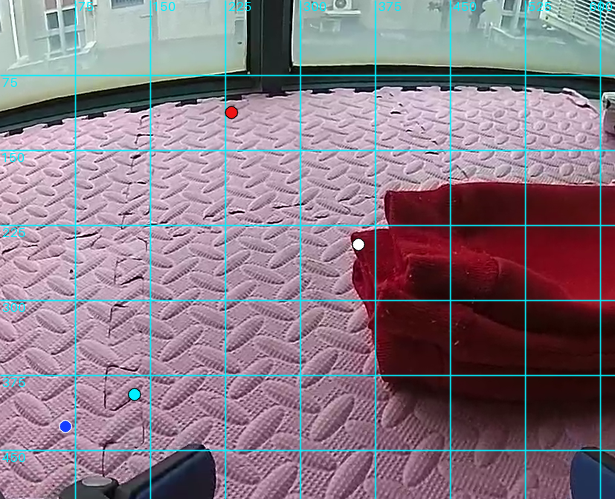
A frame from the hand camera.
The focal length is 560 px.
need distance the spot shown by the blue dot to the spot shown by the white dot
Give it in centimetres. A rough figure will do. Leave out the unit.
19
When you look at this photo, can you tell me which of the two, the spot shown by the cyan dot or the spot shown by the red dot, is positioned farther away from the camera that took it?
spot shown by the red dot
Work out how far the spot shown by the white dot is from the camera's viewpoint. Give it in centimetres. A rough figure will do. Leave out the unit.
30
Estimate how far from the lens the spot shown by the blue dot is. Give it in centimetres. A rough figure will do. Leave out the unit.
27
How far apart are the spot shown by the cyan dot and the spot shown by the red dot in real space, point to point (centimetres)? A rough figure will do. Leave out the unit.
40
